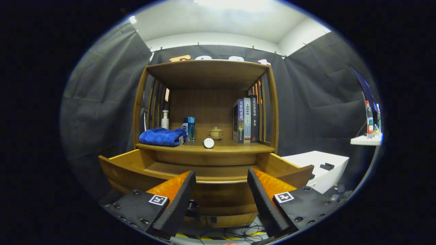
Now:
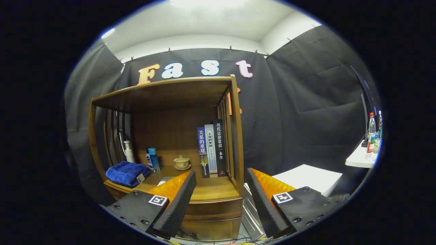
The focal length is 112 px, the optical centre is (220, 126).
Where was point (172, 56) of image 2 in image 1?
[202, 49]
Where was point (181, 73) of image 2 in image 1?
hidden
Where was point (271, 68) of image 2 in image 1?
[288, 68]
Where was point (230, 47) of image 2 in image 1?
[253, 46]
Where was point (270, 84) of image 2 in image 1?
[286, 81]
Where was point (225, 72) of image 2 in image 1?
hidden
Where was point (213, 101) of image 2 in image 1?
[248, 83]
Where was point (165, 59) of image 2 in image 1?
[194, 51]
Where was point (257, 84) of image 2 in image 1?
[276, 80]
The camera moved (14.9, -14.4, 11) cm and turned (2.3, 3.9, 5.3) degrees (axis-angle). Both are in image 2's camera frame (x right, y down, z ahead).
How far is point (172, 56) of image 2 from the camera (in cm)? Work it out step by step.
Match in image 1: (202, 49)
Lens distortion: too large to triangulate
Depth by eye ≈ 113.0 cm
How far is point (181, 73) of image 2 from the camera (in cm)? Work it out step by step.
Match in image 1: hidden, so can't triangulate
Depth by eye ≈ 113.0 cm
